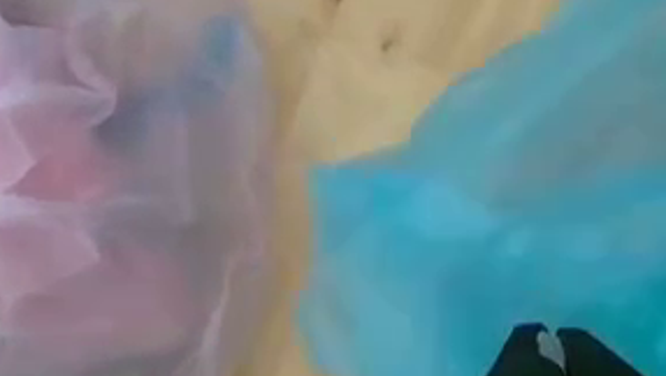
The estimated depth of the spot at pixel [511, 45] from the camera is 37.8 centimetres.
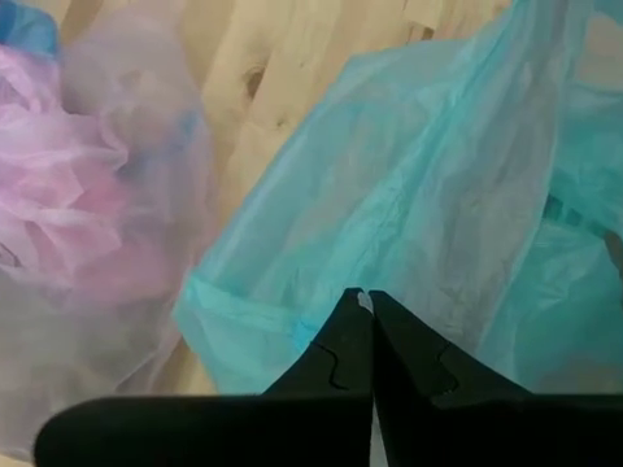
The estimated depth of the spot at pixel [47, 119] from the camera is 25.1 centimetres.
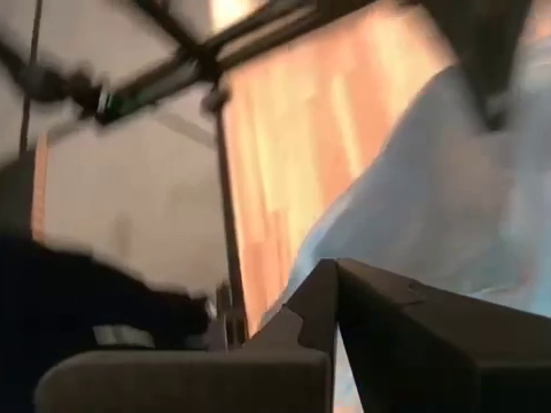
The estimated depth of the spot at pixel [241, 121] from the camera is 60.4 centimetres.
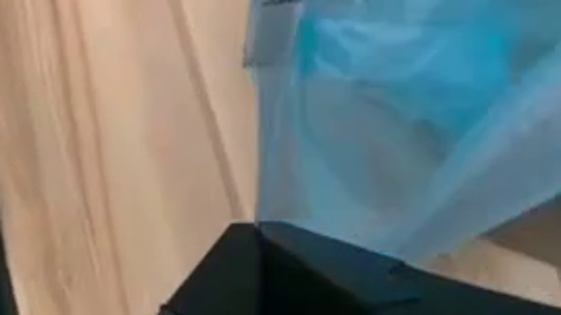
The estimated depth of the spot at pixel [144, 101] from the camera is 39.4 centimetres.
